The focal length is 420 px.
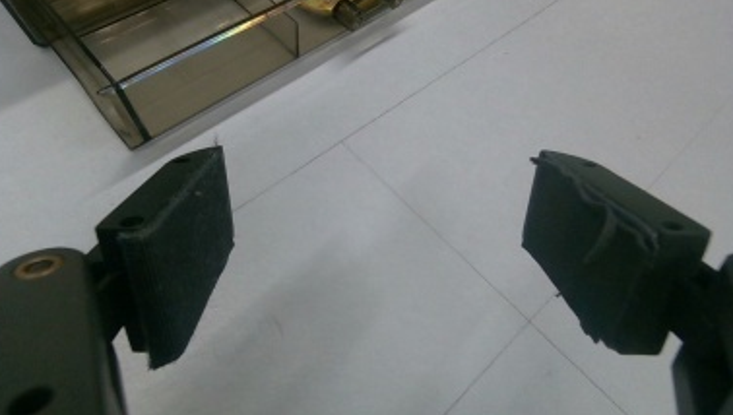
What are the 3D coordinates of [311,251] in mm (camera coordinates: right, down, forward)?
(-19, 15, 141)

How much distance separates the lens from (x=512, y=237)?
15.2 cm

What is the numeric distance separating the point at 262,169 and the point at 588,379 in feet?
0.421

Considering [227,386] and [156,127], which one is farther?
[156,127]

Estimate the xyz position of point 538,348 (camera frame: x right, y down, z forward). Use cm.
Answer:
(5.4, 4.4, 13.3)

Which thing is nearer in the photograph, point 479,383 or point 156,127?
point 479,383

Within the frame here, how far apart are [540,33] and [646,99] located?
0.190 ft

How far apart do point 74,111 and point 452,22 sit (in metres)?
0.172

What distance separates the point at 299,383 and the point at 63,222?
96 mm

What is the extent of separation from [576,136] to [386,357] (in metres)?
0.123

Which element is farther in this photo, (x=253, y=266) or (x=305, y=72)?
(x=305, y=72)

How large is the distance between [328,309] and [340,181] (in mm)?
48

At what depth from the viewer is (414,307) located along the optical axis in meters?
0.135

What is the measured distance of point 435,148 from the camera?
16.8 centimetres

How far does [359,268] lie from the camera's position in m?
0.140

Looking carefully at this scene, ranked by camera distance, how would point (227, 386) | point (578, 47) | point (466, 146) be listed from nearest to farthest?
point (227, 386), point (466, 146), point (578, 47)

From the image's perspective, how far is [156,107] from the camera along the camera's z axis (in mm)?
146

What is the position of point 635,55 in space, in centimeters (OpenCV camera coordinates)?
(13.1, -7.4, 21.0)

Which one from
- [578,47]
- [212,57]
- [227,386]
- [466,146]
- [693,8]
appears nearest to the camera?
[227,386]

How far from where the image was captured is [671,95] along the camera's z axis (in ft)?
0.652

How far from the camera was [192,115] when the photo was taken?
16.2cm

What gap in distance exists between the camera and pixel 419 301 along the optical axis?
0.136m

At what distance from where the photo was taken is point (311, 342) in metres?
0.126
